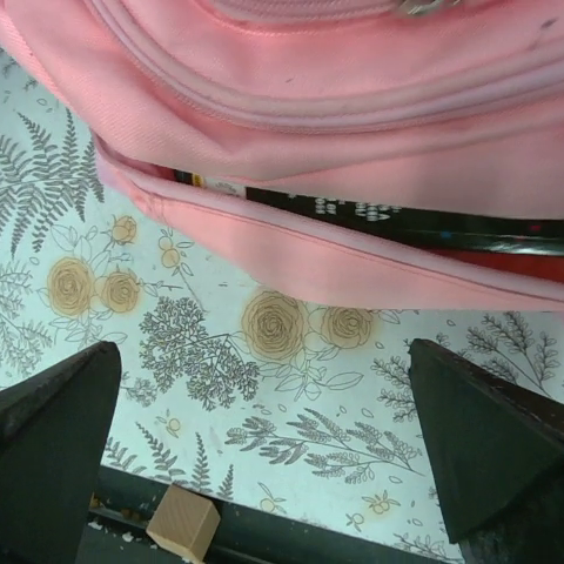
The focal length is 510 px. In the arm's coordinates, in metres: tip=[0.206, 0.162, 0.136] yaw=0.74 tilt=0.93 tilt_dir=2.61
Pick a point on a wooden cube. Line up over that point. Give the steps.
Wooden cube: pixel (181, 522)
Where the gripper would land: (356, 321)
Error right in the picture: about -0.099 m
Error up in the picture: about -0.118 m
Picture right, in the arm's axes = (cos(yaw), sin(yaw)) = (cos(0.74), sin(0.74)) = (0.738, 0.674)
Picture up, in the arm's axes = (-sin(yaw), cos(yaw)) = (-0.674, 0.738)
Move = error right * picture right + error up * picture up = -0.099 * (0.738, 0.674) + (-0.118) * (-0.674, 0.738) = (0.006, -0.154) m
New position = tip + move = (0.206, 0.162) + (0.006, -0.154) = (0.212, 0.008) m
Length of the move = sqrt(0.006^2 + (-0.154)^2) = 0.154 m
Lined up before moving (within 0.02 m)? 0.154 >= 0.02, so no
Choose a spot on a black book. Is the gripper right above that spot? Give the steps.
Black book: pixel (421, 225)
Where the gripper would land: (356, 321)
Error right in the picture: about 0.043 m
Error up in the picture: about 0.038 m
Picture right, in the arm's axes = (cos(yaw), sin(yaw)) = (cos(0.74), sin(0.74)) = (0.738, 0.674)
Picture up, in the arm's axes = (-sin(yaw), cos(yaw)) = (-0.674, 0.738)
Move = error right * picture right + error up * picture up = 0.043 * (0.738, 0.674) + 0.038 * (-0.674, 0.738) = (0.006, 0.057) m
New position = tip + move = (0.206, 0.162) + (0.006, 0.057) = (0.212, 0.219) m
Length of the move = sqrt(0.006^2 + 0.057^2) = 0.057 m
Lined up (within 0.02 m)? 0.057 >= 0.02, so no
